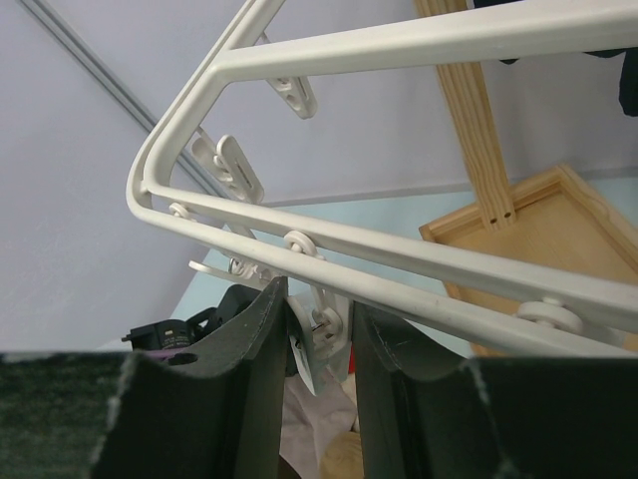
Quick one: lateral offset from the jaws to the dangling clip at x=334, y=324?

right 0.5 centimetres

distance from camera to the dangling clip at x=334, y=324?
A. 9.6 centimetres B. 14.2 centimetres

B.

